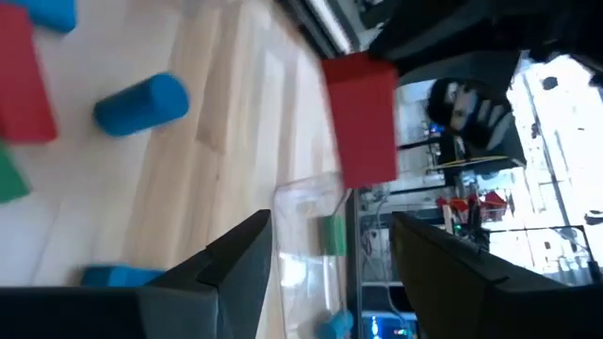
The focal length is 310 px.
A hand sweeping in sideways from the left side of the frame would come level with which one first, the red block at (361, 76) or the blue cylinder at (149, 104)?
the blue cylinder

If you sort the green block at (13, 187) and the red block at (361, 76) by negative x ascending, which is at index 0, the red block at (361, 76) or the green block at (13, 187)?
the red block

If you stood facing the lens, would the blue cylinder at (149, 104) be on your right compared to the green block at (13, 187)?
no

If you crop this photo a little at a time from the top edge, which of the blue cylinder at (149, 104) or the green block at (13, 187) gets cut off first?
the blue cylinder

